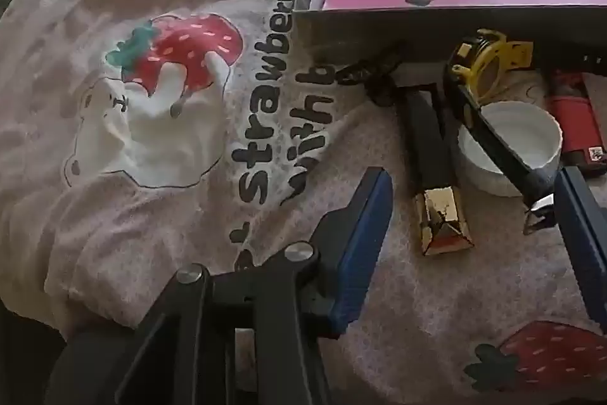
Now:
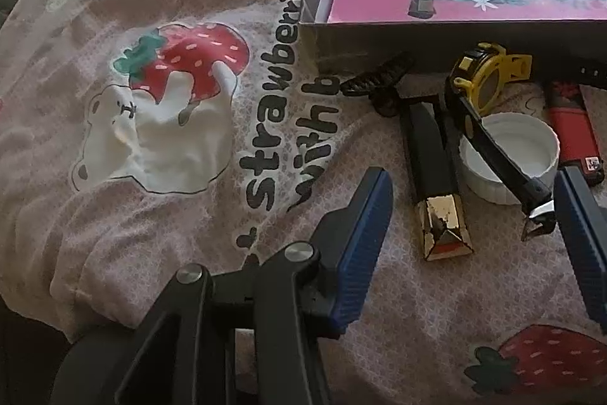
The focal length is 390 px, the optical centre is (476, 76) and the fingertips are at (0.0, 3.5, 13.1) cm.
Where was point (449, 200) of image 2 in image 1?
[448, 192]
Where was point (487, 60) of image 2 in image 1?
[487, 47]
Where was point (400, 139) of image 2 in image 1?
[396, 129]
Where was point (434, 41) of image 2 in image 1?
[432, 28]
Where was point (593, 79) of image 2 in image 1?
[596, 67]
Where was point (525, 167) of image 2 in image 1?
[527, 158]
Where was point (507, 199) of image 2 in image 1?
[508, 191]
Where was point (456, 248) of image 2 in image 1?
[455, 242]
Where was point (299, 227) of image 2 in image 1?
[292, 221]
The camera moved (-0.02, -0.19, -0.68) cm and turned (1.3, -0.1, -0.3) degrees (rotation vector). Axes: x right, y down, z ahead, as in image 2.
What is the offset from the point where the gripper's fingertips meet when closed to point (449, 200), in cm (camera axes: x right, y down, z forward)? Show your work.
In image 1: (448, 192)
Lens distortion: small
Without the rotation = (448, 192) rotated by (-1.3, 0.1, 0.3) degrees = (448, 202)
Shift in y = 202 - 200 = 2 px, too small to triangulate
Depth: about 16.8 cm
Right of the camera: about -1.2 cm
Down from the camera: about 5.5 cm
From the fingertips = (right, down, depth) - fingertips = (-1.2, 5.5, 16.8) - (0.0, 3.5, 13.1) = (-1.2, 2.0, 3.7) cm
Between the fingers? no
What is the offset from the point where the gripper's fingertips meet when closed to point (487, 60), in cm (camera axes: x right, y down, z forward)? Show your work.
In image 1: (487, 47)
Lens distortion: small
Without the rotation = (487, 47) rotated by (-1.3, 0.1, 0.3) degrees = (488, 56)
Shift in y = 56 - 60 = -4 px, too small to triangulate
Depth: about 20.1 cm
Right of the camera = (x - centre x) * depth / focal length = (487 - 476) * 20.1 / 390 = 0.6 cm
Down from the camera = (y - centre y) * depth / focal length = (60 - 76) * 20.1 / 390 = -0.8 cm
From the fingertips = (right, down, depth) - fingertips = (0.6, -0.8, 20.1) - (0.0, 3.5, 13.1) = (0.6, -4.3, 7.0) cm
Between the fingers? no
